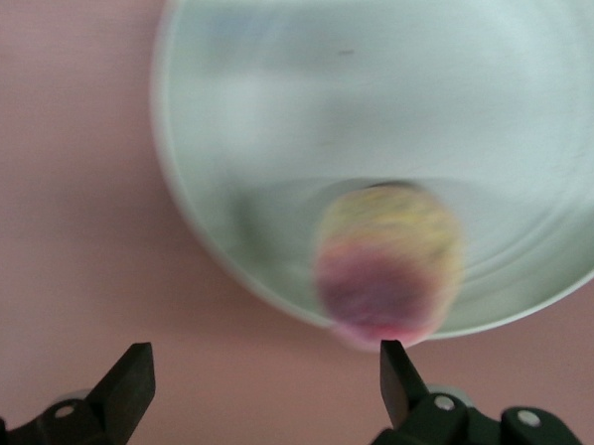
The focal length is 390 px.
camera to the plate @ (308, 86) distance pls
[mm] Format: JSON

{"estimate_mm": 187}

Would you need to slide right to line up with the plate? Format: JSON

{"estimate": true}

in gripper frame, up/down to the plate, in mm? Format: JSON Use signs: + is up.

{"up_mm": 115}

